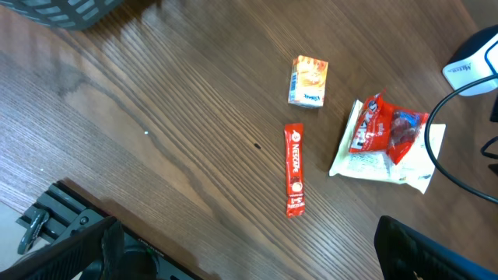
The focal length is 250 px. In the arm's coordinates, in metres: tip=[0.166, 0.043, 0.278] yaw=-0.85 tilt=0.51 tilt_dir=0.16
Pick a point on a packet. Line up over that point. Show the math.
Packet: at (390, 124)
Where the gripper would land: (192, 156)
Gap right in the image ~ 0.298 m
Gap up in the image ~ 0.052 m
Image right, in the arm's axes = (cos(yaw), sin(yaw)) = (cos(-0.85), sin(-0.85)) = (0.660, -0.751)
Image up, in the arm's axes = (-sin(yaw), cos(yaw)) = (0.751, 0.660)
Move = gap right * image right + gap up * image up = 0.298 * (0.660, -0.751) + 0.052 * (0.751, 0.660) = (0.236, -0.189) m
Target = tip + move = (0.166, 0.043) + (0.236, -0.189) = (0.402, -0.146) m
Distance to move = sqrt(0.236**2 + (-0.189)**2) = 0.302 m
Lined up before the move (within 0.02 m)? 0.302 >= 0.02, so no
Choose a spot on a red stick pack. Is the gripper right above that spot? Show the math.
Red stick pack: at (294, 129)
Where the gripper would land: (192, 156)
Gap right in the image ~ 0.162 m
Gap up in the image ~ 0.042 m
Image right, in the arm's axes = (cos(yaw), sin(yaw)) = (cos(-0.85), sin(-0.85)) = (0.660, -0.751)
Image up, in the arm's axes = (-sin(yaw), cos(yaw)) = (0.751, 0.660)
Move = gap right * image right + gap up * image up = 0.162 * (0.660, -0.751) + 0.042 * (0.751, 0.660) = (0.138, -0.094) m
Target = tip + move = (0.166, 0.043) + (0.138, -0.094) = (0.304, -0.051) m
Distance to move = sqrt(0.138**2 + (-0.094)**2) = 0.167 m
Lined up (within 0.02 m)? 0.167 >= 0.02, so no
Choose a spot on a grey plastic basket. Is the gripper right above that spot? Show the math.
Grey plastic basket: at (73, 15)
Where the gripper would land: (192, 156)
Gap right in the image ~ -0.131 m
Gap up in the image ~ 0.163 m
Image right, in the arm's axes = (cos(yaw), sin(yaw)) = (cos(-0.85), sin(-0.85)) = (0.660, -0.751)
Image up, in the arm's axes = (-sin(yaw), cos(yaw)) = (0.751, 0.660)
Move = gap right * image right + gap up * image up = -0.131 * (0.660, -0.751) + 0.163 * (0.751, 0.660) = (0.036, 0.206) m
Target = tip + move = (0.166, 0.043) + (0.036, 0.206) = (0.202, 0.249) m
Distance to move = sqrt(0.036**2 + 0.206**2) = 0.209 m
Lined up (within 0.02 m)? 0.209 >= 0.02, so no
